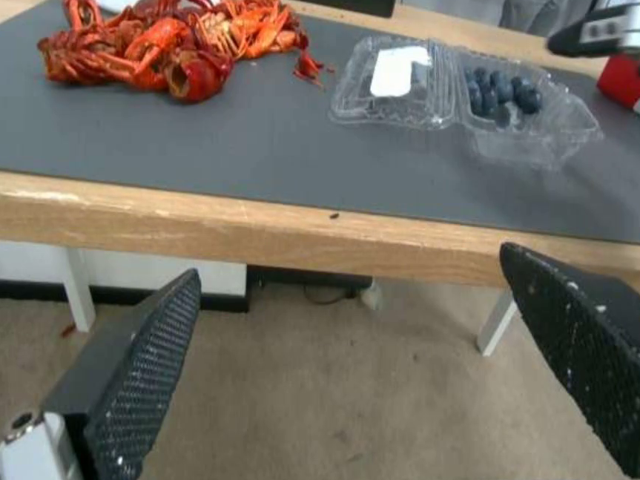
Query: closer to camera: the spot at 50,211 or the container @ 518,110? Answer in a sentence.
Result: Between the container @ 518,110 and the spot at 50,211, the nearer to the camera turns out to be the spot at 50,211.
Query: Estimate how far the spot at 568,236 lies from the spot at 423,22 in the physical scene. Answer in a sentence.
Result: The spot at 423,22 and the spot at 568,236 are 53.2 centimetres apart.
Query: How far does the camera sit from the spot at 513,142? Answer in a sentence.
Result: The range from the camera to the spot at 513,142 is 28.9 centimetres.
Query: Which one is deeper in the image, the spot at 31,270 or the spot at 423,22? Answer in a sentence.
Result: Of the spot at 423,22 and the spot at 31,270, the camera is farther from the spot at 31,270.
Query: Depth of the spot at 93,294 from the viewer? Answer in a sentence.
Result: Looking through the camera, the spot at 93,294 is about 106.1 centimetres away.
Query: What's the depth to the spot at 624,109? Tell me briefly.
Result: The spot at 624,109 is at a depth of 50.7 centimetres.
